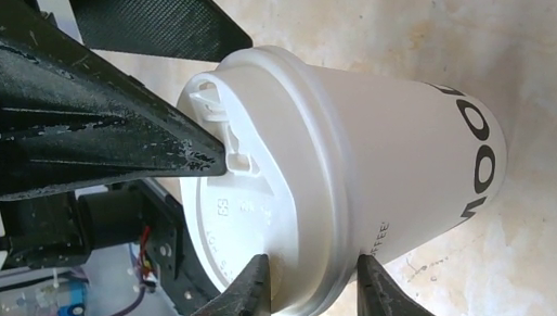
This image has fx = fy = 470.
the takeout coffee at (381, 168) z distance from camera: 5in.
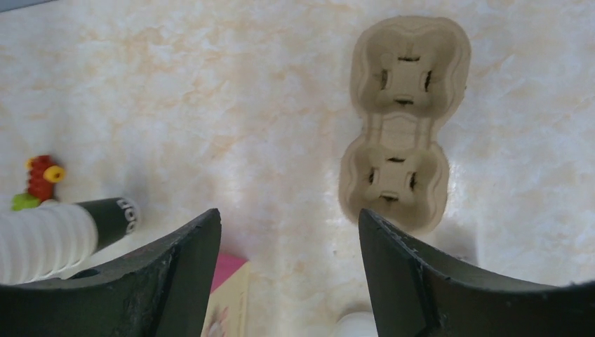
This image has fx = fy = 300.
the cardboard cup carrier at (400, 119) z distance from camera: 12in.
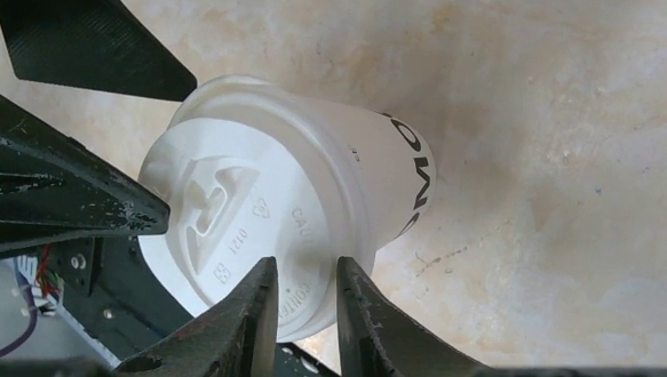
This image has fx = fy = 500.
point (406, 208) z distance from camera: 8in.
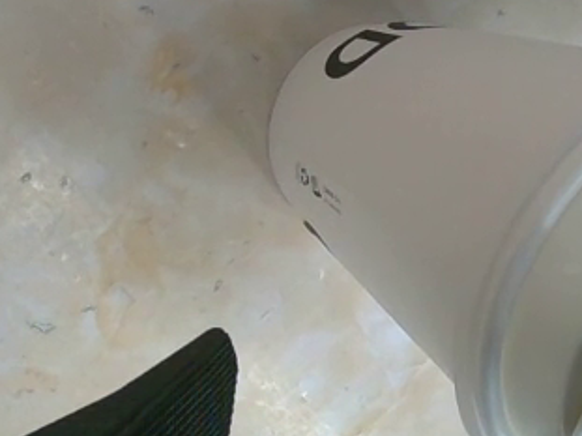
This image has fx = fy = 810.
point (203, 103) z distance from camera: 8in.
